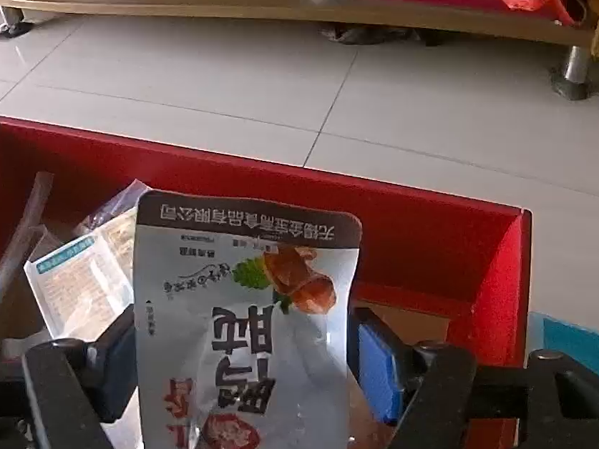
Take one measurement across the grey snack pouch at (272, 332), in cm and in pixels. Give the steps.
True size ≈ 5.2 cm
Endpoints: (135, 327), (347, 335)
Size in the image = √((347 − 135)² + (335 − 327)²) = 212 px
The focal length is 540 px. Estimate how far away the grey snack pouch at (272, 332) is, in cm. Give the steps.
Depth = focal length × true size ÷ size in the image = 540 × 5.2 ÷ 212 = 13.2 cm
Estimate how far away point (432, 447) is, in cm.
6.2
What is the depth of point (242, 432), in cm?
12.1
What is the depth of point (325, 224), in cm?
13.7
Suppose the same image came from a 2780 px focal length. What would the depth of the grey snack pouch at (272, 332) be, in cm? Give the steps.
Depth = focal length × true size ÷ size in the image = 2780 × 5.2 ÷ 212 = 68.2 cm
